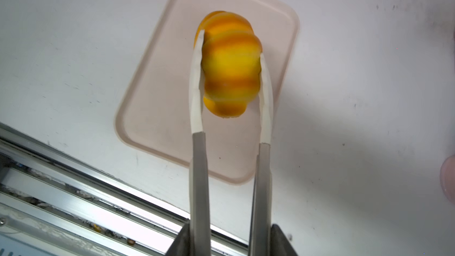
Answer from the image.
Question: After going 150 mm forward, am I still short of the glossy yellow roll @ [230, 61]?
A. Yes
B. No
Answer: B.

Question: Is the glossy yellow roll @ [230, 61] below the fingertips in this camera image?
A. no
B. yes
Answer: A.

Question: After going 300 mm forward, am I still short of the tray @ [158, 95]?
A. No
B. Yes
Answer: A.

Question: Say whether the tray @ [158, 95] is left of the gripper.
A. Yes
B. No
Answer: A.

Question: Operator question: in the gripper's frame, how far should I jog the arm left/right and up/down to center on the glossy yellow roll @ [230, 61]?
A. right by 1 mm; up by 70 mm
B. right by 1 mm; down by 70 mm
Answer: A.

